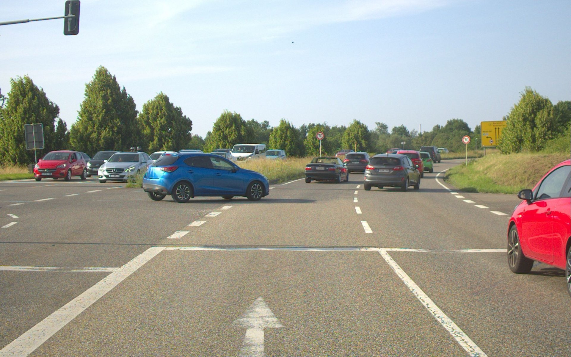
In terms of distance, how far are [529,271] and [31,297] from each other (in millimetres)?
5979

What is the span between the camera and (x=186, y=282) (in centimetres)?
1200

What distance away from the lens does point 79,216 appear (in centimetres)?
2284

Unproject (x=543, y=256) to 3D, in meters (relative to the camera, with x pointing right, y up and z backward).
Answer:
(3.02, -0.95, -11.83)

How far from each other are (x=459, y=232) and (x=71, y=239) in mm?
7367

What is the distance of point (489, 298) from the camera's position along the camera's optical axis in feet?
35.6

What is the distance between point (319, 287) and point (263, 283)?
69cm

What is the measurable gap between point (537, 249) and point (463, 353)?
14.8 feet

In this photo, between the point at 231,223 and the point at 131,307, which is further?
the point at 231,223

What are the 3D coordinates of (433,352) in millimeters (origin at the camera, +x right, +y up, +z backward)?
(1152, -1358, -7830)

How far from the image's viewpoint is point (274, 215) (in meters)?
23.9

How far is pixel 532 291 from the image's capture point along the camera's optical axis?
1156 centimetres

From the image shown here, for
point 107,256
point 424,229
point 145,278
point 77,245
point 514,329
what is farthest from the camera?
point 424,229

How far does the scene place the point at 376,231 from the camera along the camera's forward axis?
19.7 metres

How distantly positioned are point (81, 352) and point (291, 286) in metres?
4.22

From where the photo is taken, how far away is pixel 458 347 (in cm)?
809

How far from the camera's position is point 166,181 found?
29383 millimetres

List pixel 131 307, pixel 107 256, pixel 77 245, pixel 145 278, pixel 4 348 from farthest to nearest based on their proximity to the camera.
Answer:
1. pixel 77 245
2. pixel 107 256
3. pixel 145 278
4. pixel 131 307
5. pixel 4 348

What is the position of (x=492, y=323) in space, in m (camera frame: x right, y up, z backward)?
(1.89, -1.34, -9.24)

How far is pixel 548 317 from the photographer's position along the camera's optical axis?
32.2 feet

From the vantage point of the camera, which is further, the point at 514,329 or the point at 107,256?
the point at 107,256

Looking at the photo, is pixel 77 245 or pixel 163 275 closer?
pixel 163 275

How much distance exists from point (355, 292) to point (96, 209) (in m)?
15.5
